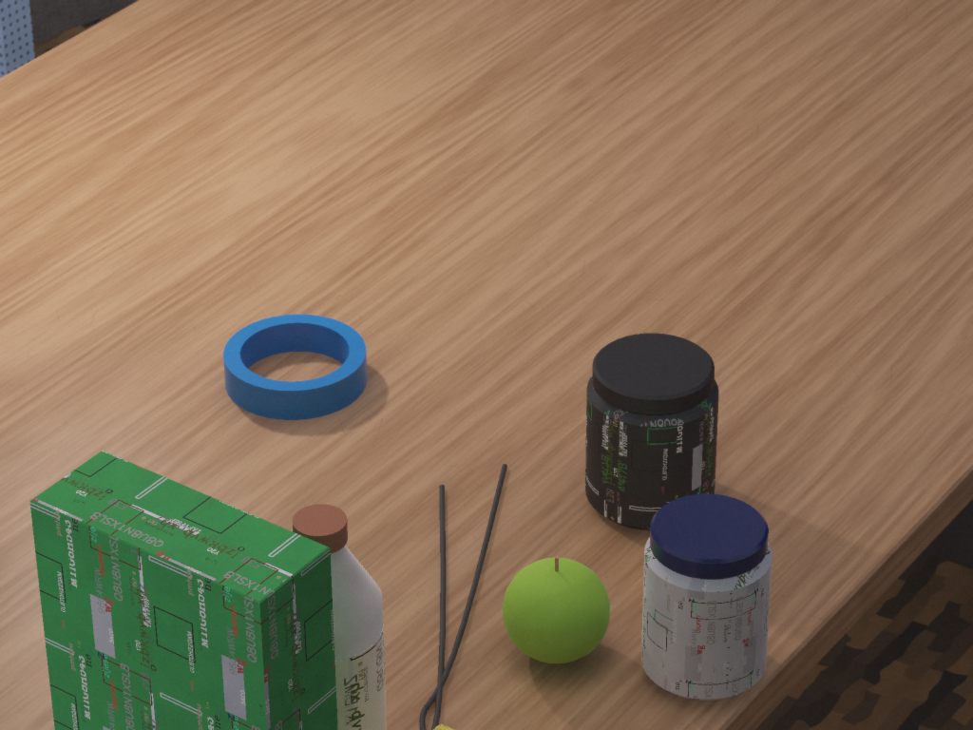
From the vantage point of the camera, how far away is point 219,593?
1.52 metres

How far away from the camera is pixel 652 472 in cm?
188.9

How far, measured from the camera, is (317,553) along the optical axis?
5.036ft

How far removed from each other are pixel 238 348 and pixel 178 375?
0.163ft

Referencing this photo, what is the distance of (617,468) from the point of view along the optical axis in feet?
6.22

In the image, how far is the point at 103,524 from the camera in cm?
155.8

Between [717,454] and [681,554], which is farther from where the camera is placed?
[717,454]

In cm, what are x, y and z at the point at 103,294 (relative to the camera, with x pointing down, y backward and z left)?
(-5.2, -217.2, 28.1)

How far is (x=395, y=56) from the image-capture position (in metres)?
2.49

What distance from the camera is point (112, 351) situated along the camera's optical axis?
2.11 metres

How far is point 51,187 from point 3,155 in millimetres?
69

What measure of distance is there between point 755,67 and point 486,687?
847 mm

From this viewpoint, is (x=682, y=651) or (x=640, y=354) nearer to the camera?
(x=682, y=651)

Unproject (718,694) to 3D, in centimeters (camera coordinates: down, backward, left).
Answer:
(19.6, -176.5, -13.8)

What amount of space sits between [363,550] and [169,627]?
14.15 inches

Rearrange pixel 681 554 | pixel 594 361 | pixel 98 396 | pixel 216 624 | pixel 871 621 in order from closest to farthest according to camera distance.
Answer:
pixel 216 624 → pixel 681 554 → pixel 594 361 → pixel 98 396 → pixel 871 621

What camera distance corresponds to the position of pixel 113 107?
241.7 centimetres
